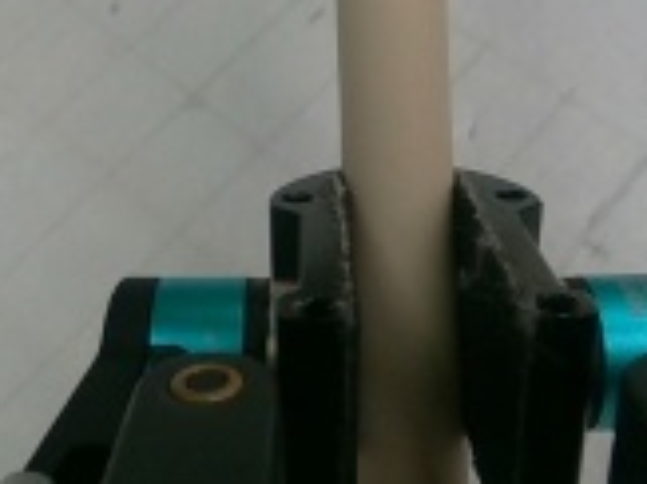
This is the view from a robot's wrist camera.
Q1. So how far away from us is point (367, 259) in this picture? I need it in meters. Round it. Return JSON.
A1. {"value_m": 0.10}

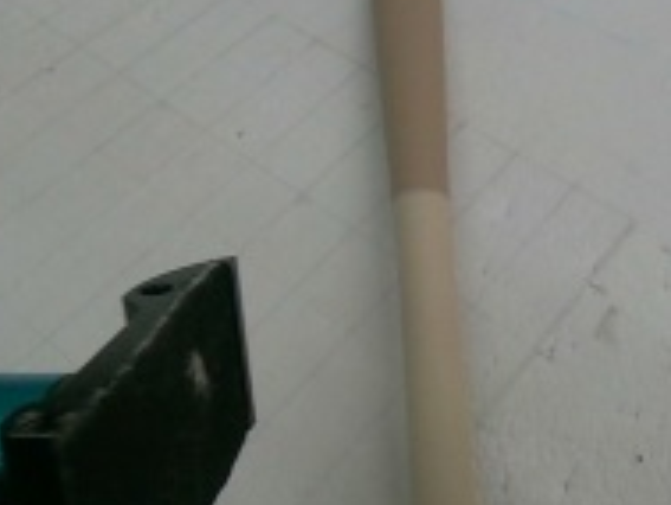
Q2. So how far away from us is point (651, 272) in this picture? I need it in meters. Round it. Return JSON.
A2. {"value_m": 0.19}

